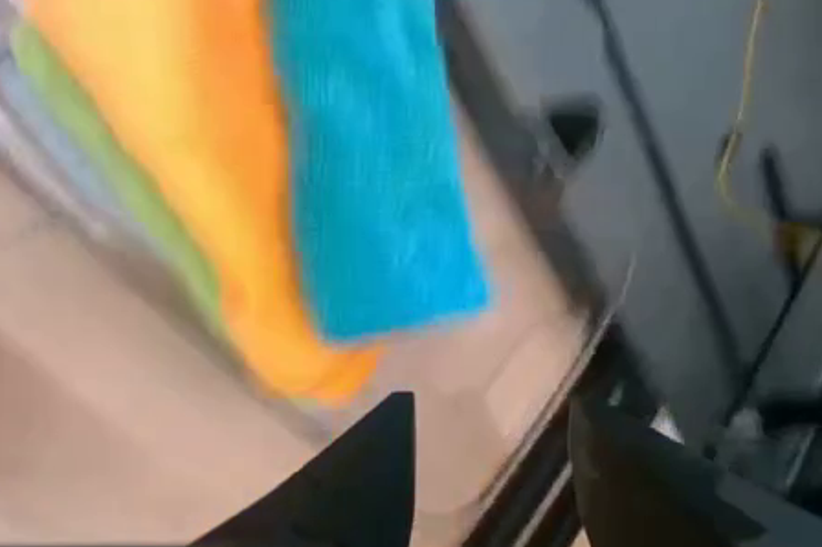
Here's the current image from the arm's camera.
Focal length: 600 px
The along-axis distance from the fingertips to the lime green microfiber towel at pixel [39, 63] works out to 129 mm.
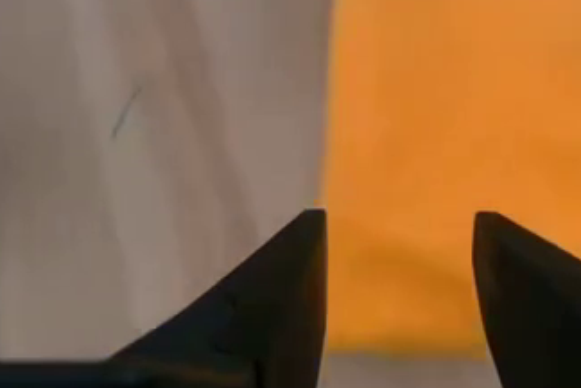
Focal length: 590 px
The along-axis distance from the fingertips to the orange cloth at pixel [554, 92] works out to 107 mm.
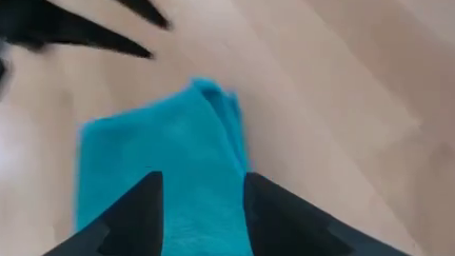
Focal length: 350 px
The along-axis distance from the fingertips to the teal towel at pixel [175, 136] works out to 163 mm.
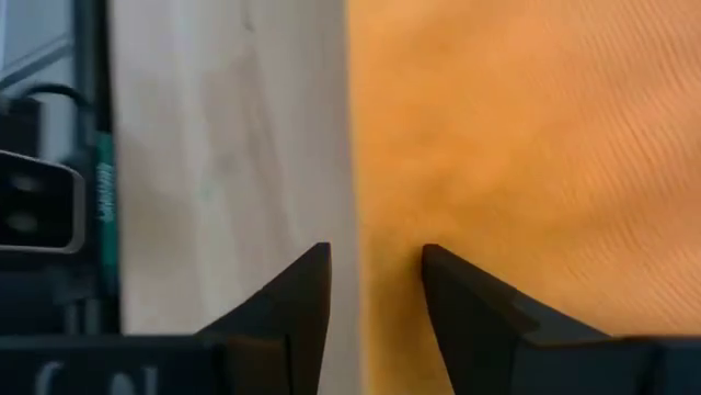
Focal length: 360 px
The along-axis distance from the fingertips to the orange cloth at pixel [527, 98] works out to 30 mm.
